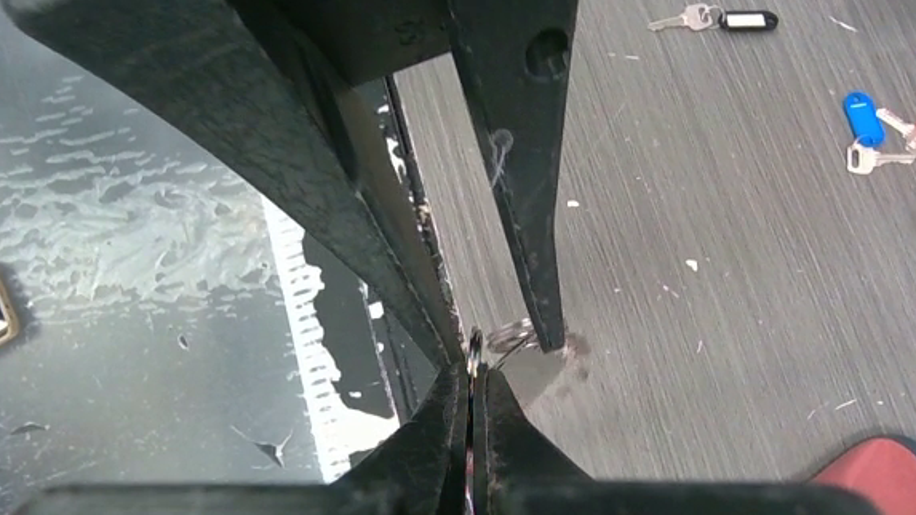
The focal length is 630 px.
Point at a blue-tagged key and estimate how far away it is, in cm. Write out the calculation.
Position in the image: (860, 109)
Opposite edges: (854, 91), (873, 145)
Size in pixels = sqrt((873 - 854)^2 + (145 - 91)^2) = 57 px
Real size: about 4.8 cm
Depth = focal length * real size / size in pixels = 630 * 4.8 / 57 = 53.1 cm
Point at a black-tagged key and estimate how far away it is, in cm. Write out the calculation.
Position in the image: (742, 21)
Opposite edges: (720, 20), (777, 20)
Size in pixels = 777 - 720 = 57 px
Real size: about 4.7 cm
Depth = focal length * real size / size in pixels = 630 * 4.7 / 57 = 51.9 cm
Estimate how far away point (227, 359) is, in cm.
52.2
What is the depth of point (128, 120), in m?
0.568
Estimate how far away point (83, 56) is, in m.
0.077
